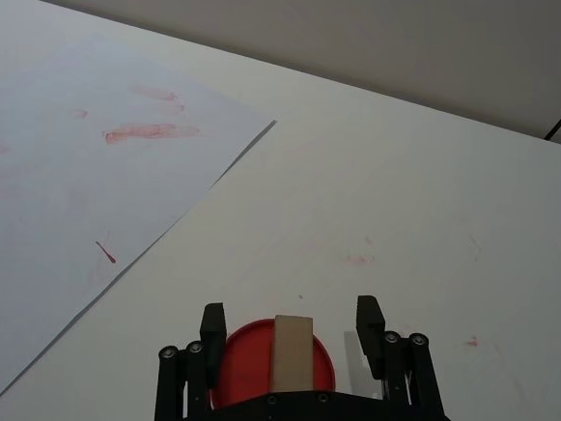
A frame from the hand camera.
**i need the depth for the paper near 59,207
Give it in m.**
0.267 m.

**Could you figure out which of the spot at pixel 145,70 and the spot at pixel 193,192 is farther away?**
The spot at pixel 145,70.

**How far back from the lens is the spot at pixel 25,50? Give it in m.**
0.361 m.

**Give the 3D distance separating the paper near 59,207 and the spot at pixel 25,50. Give it in m.**
0.197 m.

**Camera distance of the spot at pixel 470,255? Give it in m.**
0.270 m.

**how much farther is the spot at pixel 206,45 compared to the spot at pixel 18,351
Give it in m.**
0.202 m.

**From this vantage point, how far off is the spot at pixel 315,180? Give it in m.**
0.302 m.

**distance the spot at pixel 145,70 and the spot at pixel 315,180
Give it in m.**
0.199 m.

